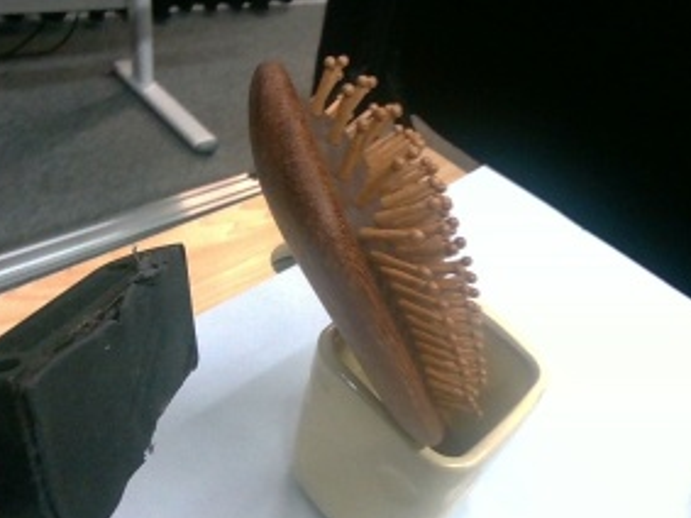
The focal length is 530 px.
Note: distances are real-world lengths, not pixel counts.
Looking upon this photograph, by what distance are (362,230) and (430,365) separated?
0.049 m

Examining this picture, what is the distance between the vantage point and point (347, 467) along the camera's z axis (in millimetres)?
227

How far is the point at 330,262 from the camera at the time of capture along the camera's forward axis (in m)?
0.130

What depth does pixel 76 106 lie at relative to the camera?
1582mm

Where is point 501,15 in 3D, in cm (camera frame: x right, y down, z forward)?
(35.9, -55.7, 116.2)

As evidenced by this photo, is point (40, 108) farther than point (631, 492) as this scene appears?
Yes

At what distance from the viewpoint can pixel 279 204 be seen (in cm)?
13.5

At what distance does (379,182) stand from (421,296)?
0.031 metres

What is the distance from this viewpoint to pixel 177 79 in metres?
1.793

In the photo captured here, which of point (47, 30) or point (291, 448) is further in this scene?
point (47, 30)

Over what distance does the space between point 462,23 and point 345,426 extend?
4.120ft

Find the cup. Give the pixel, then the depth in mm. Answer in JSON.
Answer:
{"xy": [413, 443], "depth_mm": 190}

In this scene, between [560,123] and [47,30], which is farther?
[47,30]

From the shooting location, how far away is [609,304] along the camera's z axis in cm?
43.5

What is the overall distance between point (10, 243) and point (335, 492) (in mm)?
1180

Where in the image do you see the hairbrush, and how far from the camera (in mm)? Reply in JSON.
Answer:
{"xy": [357, 248], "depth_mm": 131}

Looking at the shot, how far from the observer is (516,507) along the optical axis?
292 mm

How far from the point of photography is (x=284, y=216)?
5.33 inches

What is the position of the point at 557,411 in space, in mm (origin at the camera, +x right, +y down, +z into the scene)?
(144, 103, 345)
